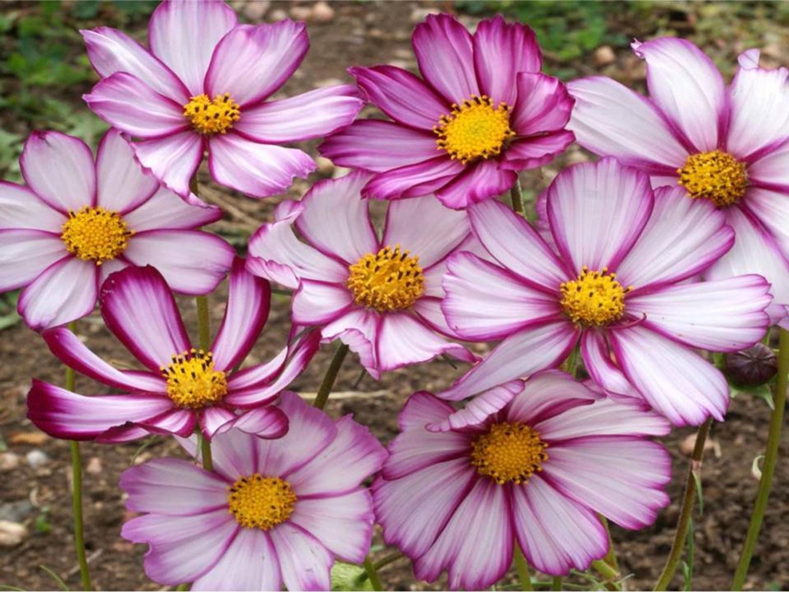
Not the length, the width: how wide is the flower disc floret at (x=509, y=452), in inches? Answer: 0.7
How wide should I open the fingers to get around the green stem at (x=331, y=377), in inches? Answer: 0.1
Is it the pink and white flower at (x=606, y=293) or the white petal with purple edge at (x=670, y=376) that's larger? Answer: pink and white flower
Distance, the flower disc floret at (x=509, y=452) to the green stem at (x=331, y=377), in inches? Answer: 1.8
